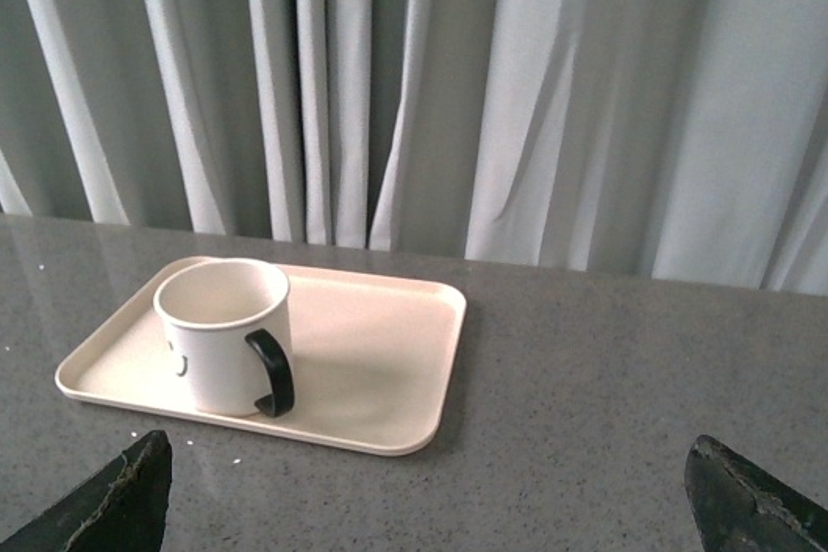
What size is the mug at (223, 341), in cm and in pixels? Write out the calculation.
True size ≈ 11.7 cm
Edges: (220, 260), (227, 413)
Apparent size = √((227 - 220)² + (413 - 260)²) = 153 px
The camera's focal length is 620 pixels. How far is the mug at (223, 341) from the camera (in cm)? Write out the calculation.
Distance from the camera = focal length × true size / apparent size = 620 × 11.7 / 153 = 47.4 cm
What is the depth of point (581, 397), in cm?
47.7
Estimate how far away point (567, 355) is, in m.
0.522
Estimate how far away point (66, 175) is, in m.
0.769
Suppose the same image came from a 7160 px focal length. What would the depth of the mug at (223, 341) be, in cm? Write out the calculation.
Distance from the camera = focal length × true size / apparent size = 7160 × 11.7 / 153 = 547.5 cm
